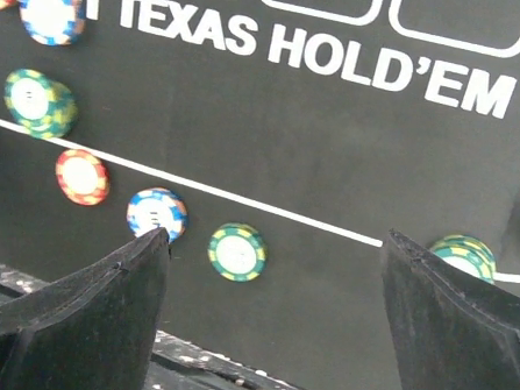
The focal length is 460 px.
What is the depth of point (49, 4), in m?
0.30
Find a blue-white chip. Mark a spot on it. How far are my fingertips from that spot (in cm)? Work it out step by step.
Where the fingertips would meet: pixel (272, 240), depth ≈ 14.9 cm
Blue-white chip: pixel (154, 208), depth ≈ 31.8 cm
Forward = object depth - fingertip depth = 31.8 - 14.9 = 16.9 cm
Right of the fingertips ≈ -8.5 cm
Down from the fingertips ≈ 0.1 cm
Total distance = sqrt(forward^2 + right^2 + down^2) = sqrt(16.9^2 + (-8.5)^2 + 0.1^2) = 18.9 cm
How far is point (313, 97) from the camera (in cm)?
27.6
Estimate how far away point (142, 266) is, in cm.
12.1
